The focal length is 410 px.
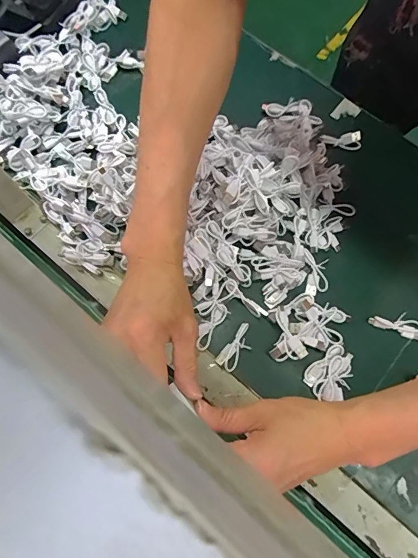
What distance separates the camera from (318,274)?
0.503 m

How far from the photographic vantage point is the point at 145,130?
1.207 ft

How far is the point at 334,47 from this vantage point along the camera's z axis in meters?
1.519

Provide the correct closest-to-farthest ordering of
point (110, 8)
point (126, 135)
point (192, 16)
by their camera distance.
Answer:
point (192, 16) → point (126, 135) → point (110, 8)

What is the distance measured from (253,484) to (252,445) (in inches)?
1.15

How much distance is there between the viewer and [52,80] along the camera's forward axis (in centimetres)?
56.6

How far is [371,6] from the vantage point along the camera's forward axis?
1.916ft

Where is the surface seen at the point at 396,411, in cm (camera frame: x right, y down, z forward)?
(14.7, 10.4, 32.0)

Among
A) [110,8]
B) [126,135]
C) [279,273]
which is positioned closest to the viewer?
[279,273]

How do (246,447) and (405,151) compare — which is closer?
(246,447)

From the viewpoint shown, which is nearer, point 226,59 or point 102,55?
point 226,59

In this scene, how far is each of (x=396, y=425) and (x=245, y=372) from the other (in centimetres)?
19.2

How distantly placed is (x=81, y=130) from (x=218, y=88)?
270 millimetres

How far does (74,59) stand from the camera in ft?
1.938

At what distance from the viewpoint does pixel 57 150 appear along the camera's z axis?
548 millimetres

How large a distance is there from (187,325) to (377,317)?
24.8cm

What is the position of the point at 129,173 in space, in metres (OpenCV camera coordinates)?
(-0.100, -0.133, 0.519)

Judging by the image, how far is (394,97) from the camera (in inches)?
24.43

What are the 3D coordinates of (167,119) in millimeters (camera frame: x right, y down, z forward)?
(-36, -138, 353)

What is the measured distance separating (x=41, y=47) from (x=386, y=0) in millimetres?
486

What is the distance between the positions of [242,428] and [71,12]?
2.085 ft

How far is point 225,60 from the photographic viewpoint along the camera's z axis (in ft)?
1.168
